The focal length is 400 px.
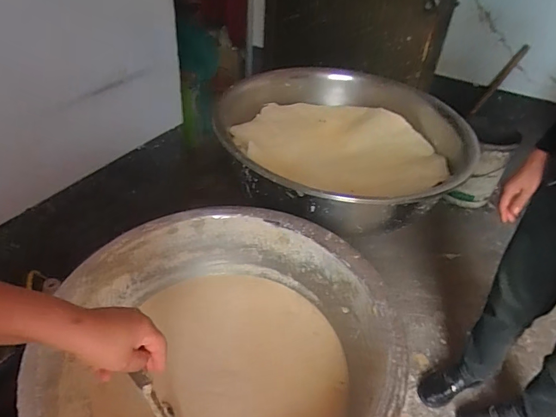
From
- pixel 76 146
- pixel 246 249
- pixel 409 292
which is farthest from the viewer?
pixel 409 292

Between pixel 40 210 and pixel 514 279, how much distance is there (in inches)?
47.99

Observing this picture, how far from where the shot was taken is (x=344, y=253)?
2.431 feet

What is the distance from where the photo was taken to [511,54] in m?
1.750

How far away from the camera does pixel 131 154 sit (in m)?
1.282

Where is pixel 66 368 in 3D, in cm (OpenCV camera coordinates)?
(-32.4, 24.5, 61.9)

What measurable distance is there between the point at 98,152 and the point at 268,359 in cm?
81.3

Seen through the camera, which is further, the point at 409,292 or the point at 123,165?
the point at 409,292

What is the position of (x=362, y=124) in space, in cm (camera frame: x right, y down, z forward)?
(24.8, -24.7, 118.6)

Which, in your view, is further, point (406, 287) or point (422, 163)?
point (406, 287)

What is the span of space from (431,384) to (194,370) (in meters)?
0.842

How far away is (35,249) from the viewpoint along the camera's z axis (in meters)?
1.091

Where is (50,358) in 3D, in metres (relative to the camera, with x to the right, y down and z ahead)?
(-0.332, 0.219, 0.591)

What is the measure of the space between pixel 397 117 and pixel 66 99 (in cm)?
93.7

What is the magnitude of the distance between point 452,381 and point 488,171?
950 mm

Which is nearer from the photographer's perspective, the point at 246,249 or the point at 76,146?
the point at 246,249

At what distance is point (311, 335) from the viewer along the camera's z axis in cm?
76.3

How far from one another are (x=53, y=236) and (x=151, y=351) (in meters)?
0.839

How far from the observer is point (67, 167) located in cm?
115.5

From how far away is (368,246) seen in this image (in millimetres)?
1664

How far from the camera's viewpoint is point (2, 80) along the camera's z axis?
1.103 metres

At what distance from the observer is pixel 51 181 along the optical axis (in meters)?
1.136

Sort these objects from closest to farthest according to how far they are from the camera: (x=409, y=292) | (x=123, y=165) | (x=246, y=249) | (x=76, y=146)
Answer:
(x=246, y=249) → (x=76, y=146) → (x=123, y=165) → (x=409, y=292)
